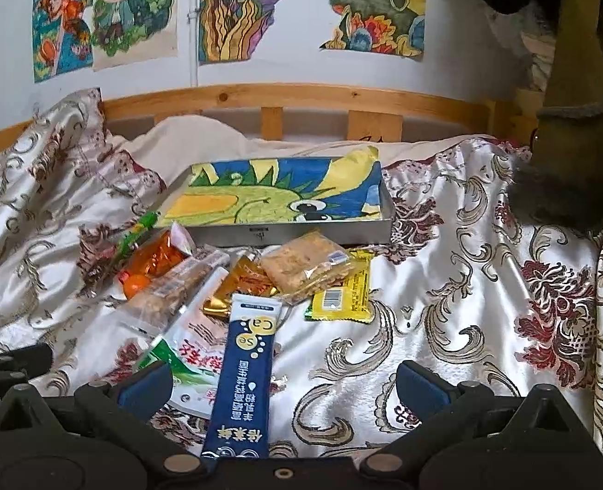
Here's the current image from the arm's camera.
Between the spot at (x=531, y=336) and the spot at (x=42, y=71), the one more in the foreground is the spot at (x=531, y=336).
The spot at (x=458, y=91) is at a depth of 715 mm.
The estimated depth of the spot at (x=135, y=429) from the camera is 60 mm.
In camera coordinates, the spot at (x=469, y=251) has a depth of 413 mm.
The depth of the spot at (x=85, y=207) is 467 mm.
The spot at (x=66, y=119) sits 537 mm from the camera.
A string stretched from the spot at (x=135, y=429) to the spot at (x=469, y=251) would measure 435 mm.
